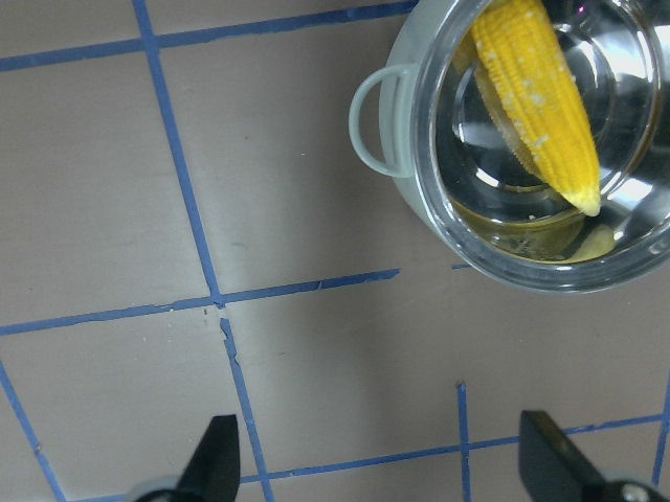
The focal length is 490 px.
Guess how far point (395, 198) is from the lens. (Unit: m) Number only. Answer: 0.46
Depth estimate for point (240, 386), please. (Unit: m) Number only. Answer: 0.52
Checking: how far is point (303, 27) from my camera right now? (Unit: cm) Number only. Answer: 40
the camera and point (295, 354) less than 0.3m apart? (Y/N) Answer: N.
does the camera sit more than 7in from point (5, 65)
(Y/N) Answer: Y.
